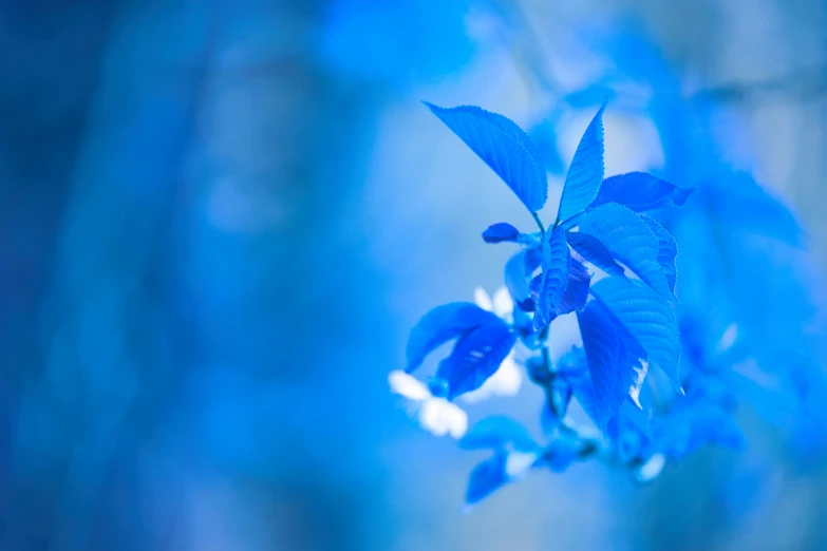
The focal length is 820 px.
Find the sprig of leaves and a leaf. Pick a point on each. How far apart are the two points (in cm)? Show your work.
Sprig of leaves: pixel (578, 283), depth ≈ 33.4 cm
Leaf: pixel (607, 359), depth ≈ 34.4 cm
Gap across the image ≈ 3.5 cm
Depth gap = 34.4 - 33.4 = 1.0 cm
Distance = √(gap across the image² + depth gap²) = √(3.5² + 1.0²) = 3.6 cm
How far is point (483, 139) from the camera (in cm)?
34.6
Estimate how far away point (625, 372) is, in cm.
34.5
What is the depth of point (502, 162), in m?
0.35
